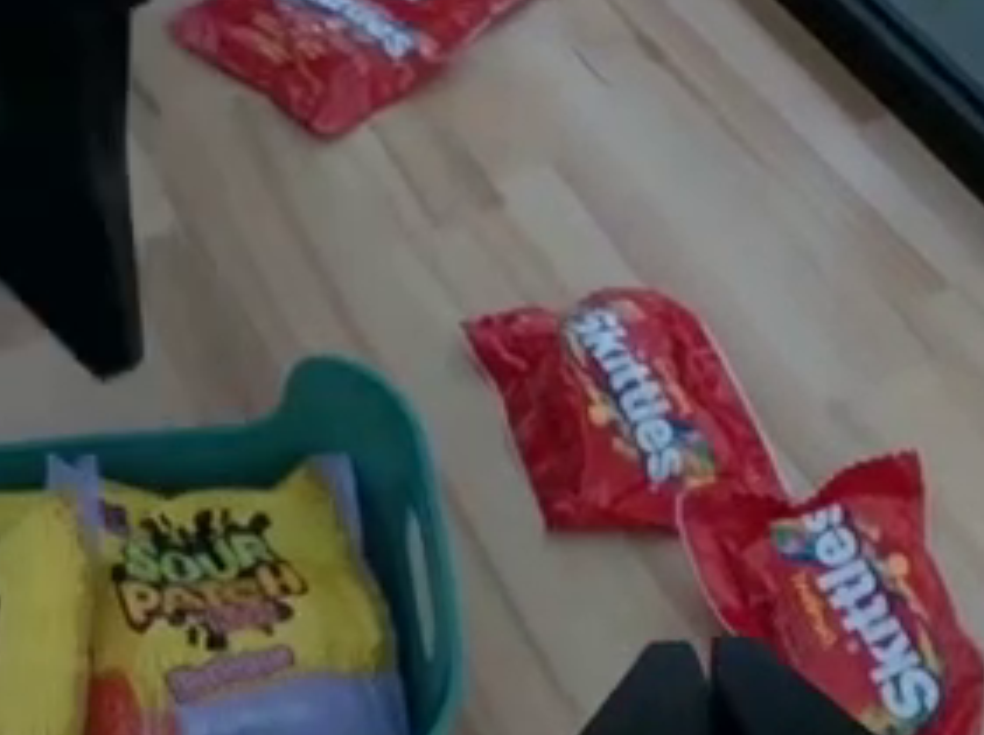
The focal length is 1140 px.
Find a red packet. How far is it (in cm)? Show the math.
Location: (628, 407)
Edges: (519, 451), (722, 363)
Size in the image = √((722 − 519)² + (451 − 363)²) = 221 px
Actual size ≈ 6.6 cm
Depth = focal length × actual size ÷ size in the image = 1140 × 6.6 ÷ 221 = 34.0 cm
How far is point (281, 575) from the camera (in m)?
0.24
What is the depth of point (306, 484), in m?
0.26
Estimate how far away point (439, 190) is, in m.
0.37
